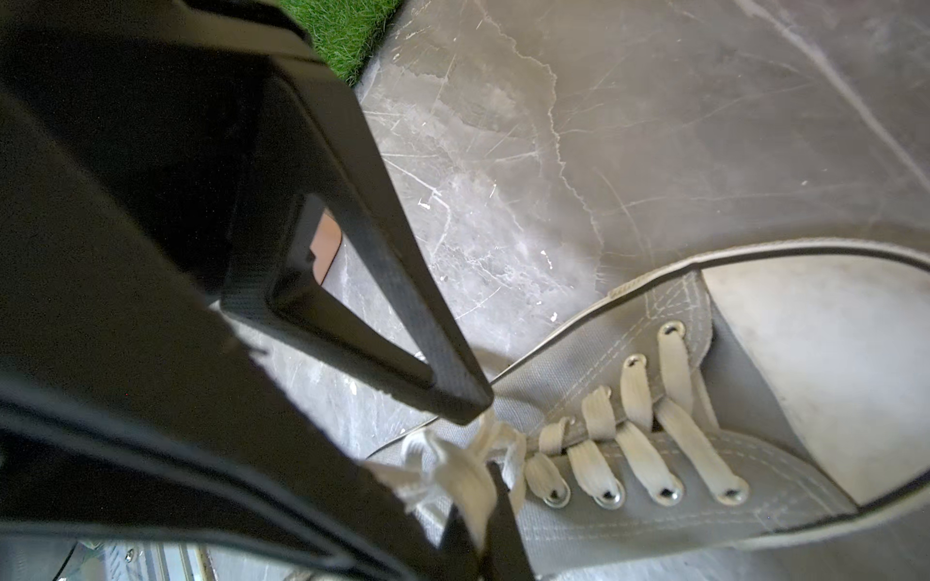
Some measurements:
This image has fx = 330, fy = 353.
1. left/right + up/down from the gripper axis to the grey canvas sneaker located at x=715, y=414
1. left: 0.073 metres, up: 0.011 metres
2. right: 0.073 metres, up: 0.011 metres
2.
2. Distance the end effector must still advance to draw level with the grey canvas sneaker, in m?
0.012 metres
